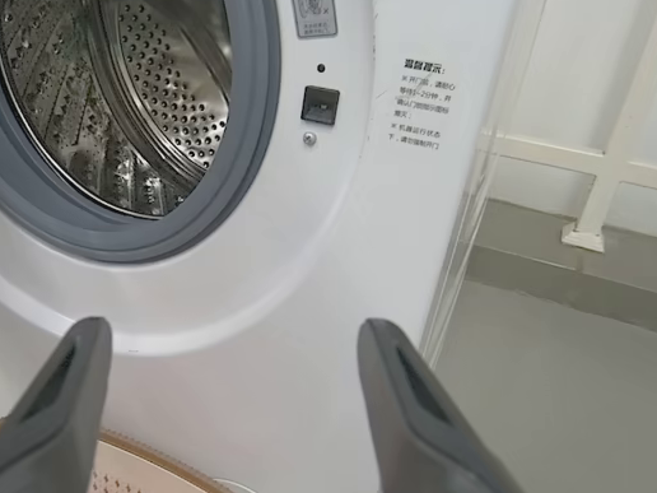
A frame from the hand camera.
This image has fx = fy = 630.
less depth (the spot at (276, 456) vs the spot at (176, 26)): the spot at (276, 456)
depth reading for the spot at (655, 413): 97.8 cm
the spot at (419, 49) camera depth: 35.8 cm
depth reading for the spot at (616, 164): 126.1 cm
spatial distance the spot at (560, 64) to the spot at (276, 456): 109.2 cm
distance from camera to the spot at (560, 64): 133.3 cm
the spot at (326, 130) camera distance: 41.0 cm
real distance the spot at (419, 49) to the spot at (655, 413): 82.4 cm
